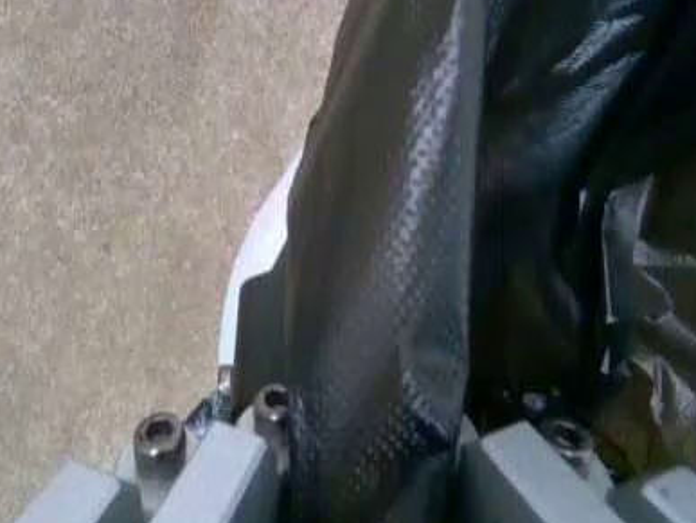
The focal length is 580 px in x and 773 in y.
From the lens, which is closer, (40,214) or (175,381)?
(40,214)

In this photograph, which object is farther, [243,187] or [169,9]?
[243,187]

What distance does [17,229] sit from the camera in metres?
0.377

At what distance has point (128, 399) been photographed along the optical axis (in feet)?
1.504

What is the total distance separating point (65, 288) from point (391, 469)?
0.391 meters

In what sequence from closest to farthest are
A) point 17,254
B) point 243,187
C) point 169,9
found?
point 17,254, point 169,9, point 243,187

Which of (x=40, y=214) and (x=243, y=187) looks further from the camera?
(x=243, y=187)

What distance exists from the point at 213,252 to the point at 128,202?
0.299 ft

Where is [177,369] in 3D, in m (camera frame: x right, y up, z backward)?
(-0.150, -0.071, -0.493)

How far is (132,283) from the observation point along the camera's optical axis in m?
0.450

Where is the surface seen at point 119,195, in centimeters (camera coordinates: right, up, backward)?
(-17.8, 3.9, -43.3)

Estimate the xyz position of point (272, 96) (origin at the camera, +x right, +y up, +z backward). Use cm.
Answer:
(-7.2, 11.6, -53.9)

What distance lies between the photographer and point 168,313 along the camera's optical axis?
18.87 inches

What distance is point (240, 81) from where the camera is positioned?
1.670ft

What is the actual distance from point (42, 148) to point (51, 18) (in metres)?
0.068

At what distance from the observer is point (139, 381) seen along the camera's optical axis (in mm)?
465

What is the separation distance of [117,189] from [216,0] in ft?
0.487

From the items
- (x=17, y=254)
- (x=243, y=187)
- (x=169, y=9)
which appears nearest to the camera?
(x=17, y=254)

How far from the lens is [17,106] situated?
0.367m

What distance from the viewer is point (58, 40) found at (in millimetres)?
383

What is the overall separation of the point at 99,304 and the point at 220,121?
0.157m

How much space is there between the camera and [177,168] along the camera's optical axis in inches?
18.52

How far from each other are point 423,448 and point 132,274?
16.18 inches
